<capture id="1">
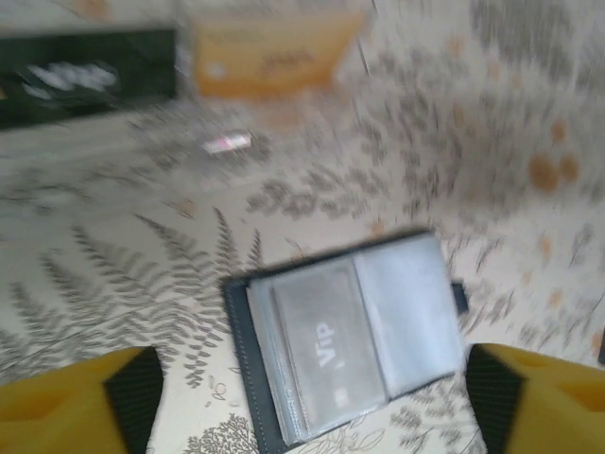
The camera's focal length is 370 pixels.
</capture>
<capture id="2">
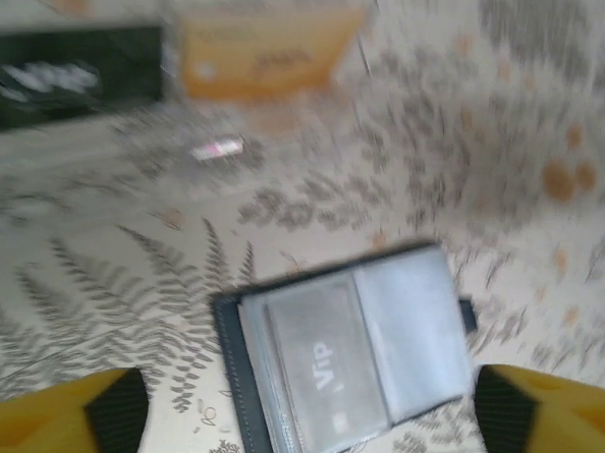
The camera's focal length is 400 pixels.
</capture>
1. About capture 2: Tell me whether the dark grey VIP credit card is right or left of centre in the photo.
left
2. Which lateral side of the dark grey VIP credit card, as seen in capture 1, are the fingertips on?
right
